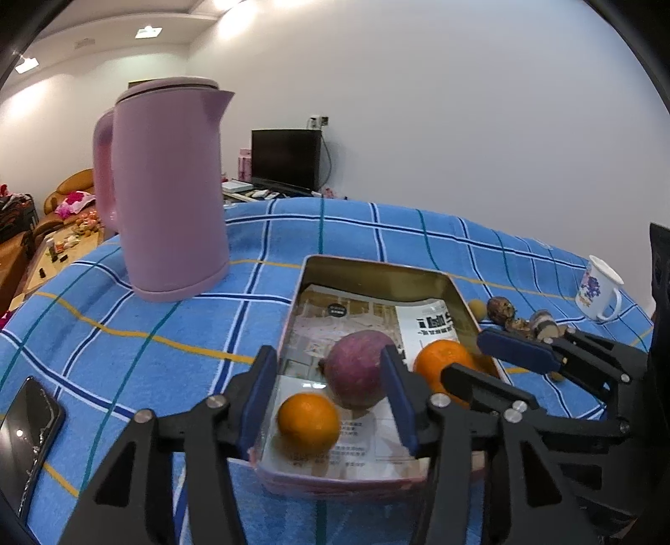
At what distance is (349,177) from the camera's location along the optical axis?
5.258 feet

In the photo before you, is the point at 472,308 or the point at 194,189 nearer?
the point at 194,189

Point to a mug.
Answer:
[599, 289]

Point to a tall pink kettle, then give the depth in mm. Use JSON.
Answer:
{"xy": [167, 189], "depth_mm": 190}

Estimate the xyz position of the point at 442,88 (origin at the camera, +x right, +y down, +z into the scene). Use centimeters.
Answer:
(62.5, -108.4, 97.7)

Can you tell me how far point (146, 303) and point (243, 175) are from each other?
2.287m

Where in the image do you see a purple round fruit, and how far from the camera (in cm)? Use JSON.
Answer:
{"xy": [356, 369], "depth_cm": 14.2}

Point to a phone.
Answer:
(24, 436)

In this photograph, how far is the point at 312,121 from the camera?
1564mm

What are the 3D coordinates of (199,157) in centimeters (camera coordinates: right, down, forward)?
(-12.2, -12.3, 19.8)

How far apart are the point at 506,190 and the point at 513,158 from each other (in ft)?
0.598

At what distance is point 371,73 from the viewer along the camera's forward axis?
1172 millimetres

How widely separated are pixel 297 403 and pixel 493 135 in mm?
1449

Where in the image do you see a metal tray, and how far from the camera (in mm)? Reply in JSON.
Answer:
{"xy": [377, 268], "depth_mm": 256}

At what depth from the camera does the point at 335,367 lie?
15.0 cm

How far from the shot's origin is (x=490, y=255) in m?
0.358

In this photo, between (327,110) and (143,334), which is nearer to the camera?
(143,334)

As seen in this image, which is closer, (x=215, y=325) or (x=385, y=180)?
(x=215, y=325)

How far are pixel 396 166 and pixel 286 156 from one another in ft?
2.730

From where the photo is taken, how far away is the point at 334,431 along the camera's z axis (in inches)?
4.57

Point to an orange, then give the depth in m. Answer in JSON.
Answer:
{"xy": [308, 424], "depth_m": 0.110}

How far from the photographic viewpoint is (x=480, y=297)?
0.977ft

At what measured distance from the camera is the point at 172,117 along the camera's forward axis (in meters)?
0.157
